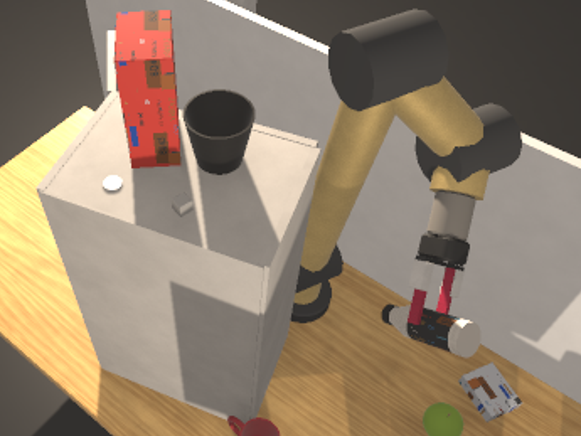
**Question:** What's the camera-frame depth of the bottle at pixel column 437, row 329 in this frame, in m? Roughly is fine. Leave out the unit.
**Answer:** 0.86

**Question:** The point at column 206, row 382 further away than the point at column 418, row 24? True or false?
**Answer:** True

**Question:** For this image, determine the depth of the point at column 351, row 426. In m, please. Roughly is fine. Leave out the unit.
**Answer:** 1.17

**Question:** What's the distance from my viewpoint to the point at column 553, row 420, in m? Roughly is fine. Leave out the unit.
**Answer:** 1.23

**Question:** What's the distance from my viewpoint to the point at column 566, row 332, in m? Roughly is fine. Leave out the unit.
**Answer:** 1.27

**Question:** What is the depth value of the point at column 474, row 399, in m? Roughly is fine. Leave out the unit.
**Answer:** 1.22

